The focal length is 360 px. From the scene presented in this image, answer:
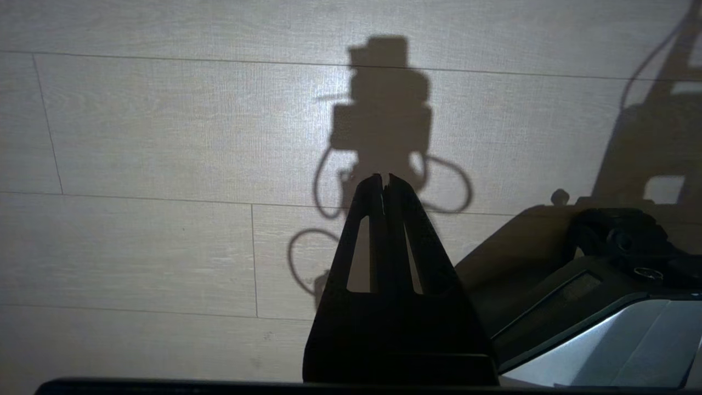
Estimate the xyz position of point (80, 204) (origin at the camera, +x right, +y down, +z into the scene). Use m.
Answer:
(-0.412, 0.006, 0.536)

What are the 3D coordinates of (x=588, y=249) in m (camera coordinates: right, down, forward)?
(0.306, 0.063, 0.458)

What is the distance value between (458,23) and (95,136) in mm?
522

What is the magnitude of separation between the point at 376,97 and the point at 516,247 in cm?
30.8

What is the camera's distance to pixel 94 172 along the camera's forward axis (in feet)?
1.705

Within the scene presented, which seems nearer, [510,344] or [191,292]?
[510,344]

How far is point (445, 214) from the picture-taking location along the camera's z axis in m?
0.527

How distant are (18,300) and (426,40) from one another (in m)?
0.761

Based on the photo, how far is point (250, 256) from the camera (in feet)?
1.807

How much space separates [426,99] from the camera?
47.9 centimetres

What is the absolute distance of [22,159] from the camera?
1.699 ft

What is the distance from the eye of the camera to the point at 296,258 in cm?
55.0

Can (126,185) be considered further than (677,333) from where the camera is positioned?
Yes

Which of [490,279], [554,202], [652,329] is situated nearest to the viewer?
[652,329]

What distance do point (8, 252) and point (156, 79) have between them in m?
0.385

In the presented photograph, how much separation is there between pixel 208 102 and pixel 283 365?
0.442 m

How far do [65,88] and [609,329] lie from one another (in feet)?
2.258

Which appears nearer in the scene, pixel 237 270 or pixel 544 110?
pixel 544 110

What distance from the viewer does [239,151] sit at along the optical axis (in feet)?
1.654

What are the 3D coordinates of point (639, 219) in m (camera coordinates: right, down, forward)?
(0.350, 0.023, 0.430)

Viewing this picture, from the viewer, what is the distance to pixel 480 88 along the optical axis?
47.4 centimetres

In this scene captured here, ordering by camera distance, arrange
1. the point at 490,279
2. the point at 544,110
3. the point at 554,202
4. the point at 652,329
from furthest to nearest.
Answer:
the point at 490,279
the point at 554,202
the point at 544,110
the point at 652,329

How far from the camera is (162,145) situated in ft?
1.654
